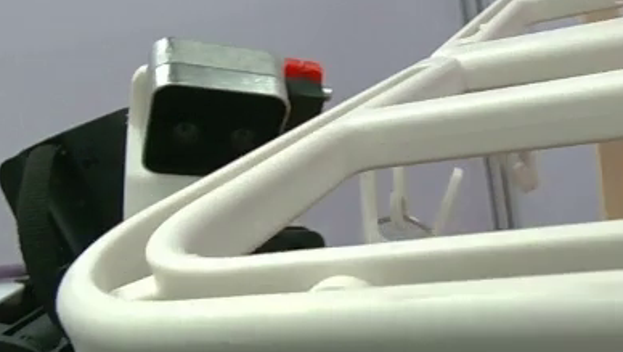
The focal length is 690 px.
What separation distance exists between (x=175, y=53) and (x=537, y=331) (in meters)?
0.181

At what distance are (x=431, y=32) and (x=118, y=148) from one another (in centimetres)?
68.9

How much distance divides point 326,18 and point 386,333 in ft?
2.710

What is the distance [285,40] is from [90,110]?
232 millimetres

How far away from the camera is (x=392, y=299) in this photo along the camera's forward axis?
7.7 cm

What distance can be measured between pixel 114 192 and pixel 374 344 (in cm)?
22.8

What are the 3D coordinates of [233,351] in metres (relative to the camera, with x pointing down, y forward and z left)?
(0.021, 0.084, 0.009)

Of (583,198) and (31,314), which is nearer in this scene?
(31,314)

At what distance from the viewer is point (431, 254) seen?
90 mm

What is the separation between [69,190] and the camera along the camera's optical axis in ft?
0.966

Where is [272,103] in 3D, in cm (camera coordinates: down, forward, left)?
(-2.3, 22.6, 1.1)

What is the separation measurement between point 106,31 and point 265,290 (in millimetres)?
769

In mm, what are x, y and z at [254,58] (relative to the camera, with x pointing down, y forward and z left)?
(-38, 236, 17)

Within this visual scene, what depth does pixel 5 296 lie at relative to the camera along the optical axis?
14.27 inches

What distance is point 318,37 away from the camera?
87.6 cm

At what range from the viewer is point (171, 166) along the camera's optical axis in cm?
23.8

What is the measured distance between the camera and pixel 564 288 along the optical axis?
0.069 m

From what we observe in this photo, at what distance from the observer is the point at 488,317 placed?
7.0 centimetres

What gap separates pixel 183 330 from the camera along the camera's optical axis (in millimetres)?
88
